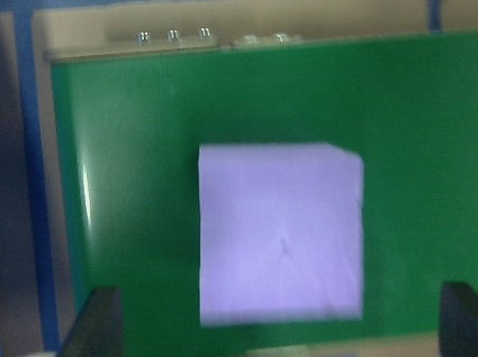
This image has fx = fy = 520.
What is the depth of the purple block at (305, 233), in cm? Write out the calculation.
Real size ~ 7.2 cm
Edges: (201, 235), (363, 233)
Size in pixels = sqrt((363 - 201)**2 + (235 - 233)**2) = 162 px
Depth = focal length * real size / size in pixels = 520 * 7.2 / 162 = 23.1 cm
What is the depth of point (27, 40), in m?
0.306
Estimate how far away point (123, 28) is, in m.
0.308
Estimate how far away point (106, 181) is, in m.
0.238
